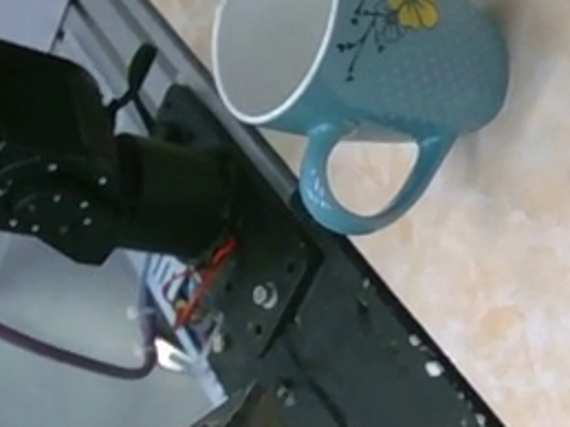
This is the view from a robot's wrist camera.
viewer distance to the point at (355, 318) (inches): 18.2
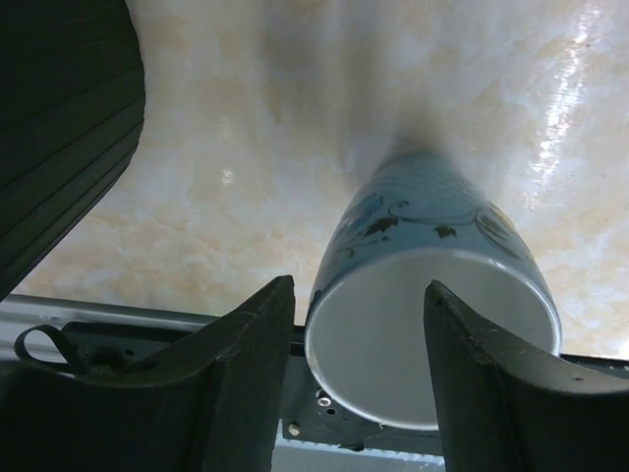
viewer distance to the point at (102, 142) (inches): 7.3
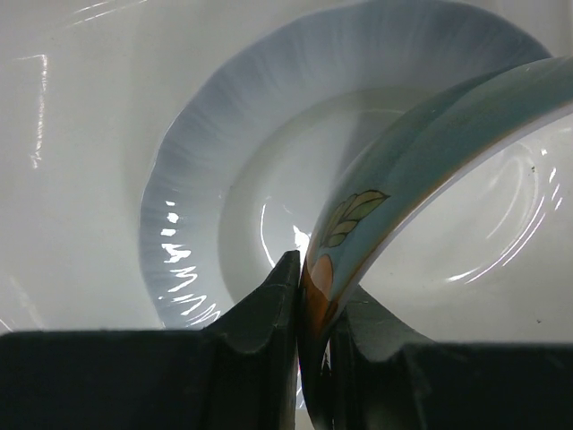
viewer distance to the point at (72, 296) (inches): 8.5
